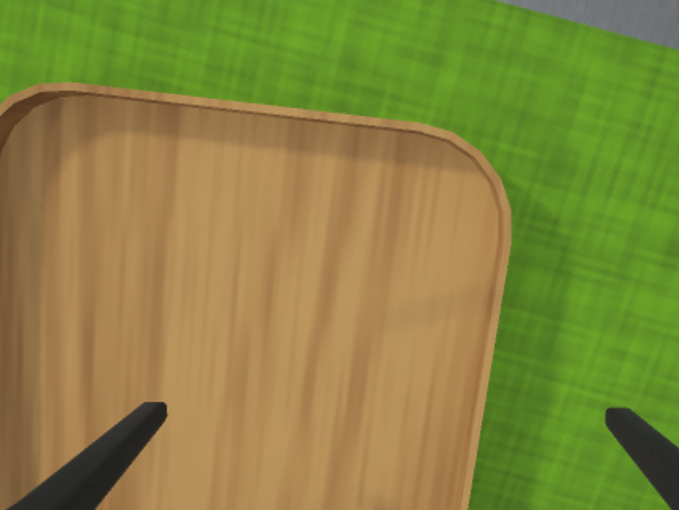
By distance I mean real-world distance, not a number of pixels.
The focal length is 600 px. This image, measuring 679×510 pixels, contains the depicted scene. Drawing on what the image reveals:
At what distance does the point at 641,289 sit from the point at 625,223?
0.066 ft

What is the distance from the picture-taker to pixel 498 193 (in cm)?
16.1

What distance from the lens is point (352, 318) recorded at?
17.8cm

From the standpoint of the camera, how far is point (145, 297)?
0.184 m

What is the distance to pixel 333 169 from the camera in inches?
6.85

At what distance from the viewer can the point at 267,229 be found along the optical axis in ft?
0.583

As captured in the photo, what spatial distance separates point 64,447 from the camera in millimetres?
192

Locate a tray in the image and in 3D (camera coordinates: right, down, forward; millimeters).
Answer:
(261, 361), at (-24, 32, 182)

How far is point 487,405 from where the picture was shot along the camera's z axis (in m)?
0.180

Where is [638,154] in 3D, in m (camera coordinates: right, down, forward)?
(0.084, -0.028, 0.168)

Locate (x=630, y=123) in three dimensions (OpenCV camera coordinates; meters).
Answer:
(0.081, -0.037, 0.168)

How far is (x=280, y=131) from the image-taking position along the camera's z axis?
6.86 inches
